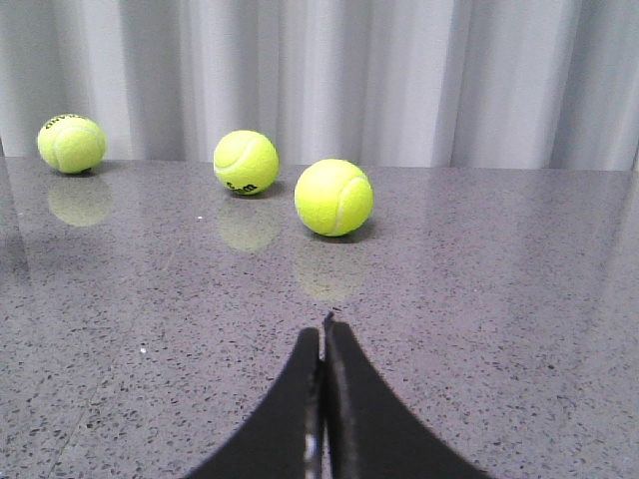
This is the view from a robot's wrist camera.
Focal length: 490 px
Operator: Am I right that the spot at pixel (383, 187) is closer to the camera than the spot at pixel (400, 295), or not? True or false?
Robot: False
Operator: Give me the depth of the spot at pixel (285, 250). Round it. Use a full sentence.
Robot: The spot at pixel (285, 250) sits 0.40 m from the camera.
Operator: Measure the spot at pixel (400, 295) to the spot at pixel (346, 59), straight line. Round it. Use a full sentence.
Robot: A string stretched from the spot at pixel (400, 295) to the spot at pixel (346, 59) would measure 0.38 m.
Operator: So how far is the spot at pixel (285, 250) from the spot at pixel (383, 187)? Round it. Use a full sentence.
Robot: Taking depth into account, the spot at pixel (285, 250) and the spot at pixel (383, 187) are 0.22 m apart.
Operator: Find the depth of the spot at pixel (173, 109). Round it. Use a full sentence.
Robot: The camera is separated from the spot at pixel (173, 109) by 0.65 m.
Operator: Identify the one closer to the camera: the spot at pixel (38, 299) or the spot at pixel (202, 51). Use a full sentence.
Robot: In the comparison between the spot at pixel (38, 299) and the spot at pixel (202, 51), the closer to the camera is the spot at pixel (38, 299).
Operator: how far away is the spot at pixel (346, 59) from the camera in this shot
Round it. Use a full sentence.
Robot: The distance between the lens and the spot at pixel (346, 59) is 0.61 m.
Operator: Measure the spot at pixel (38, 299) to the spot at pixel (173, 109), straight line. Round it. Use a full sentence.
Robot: The estimated distance from the spot at pixel (173, 109) to the spot at pixel (38, 299) is 0.39 m.
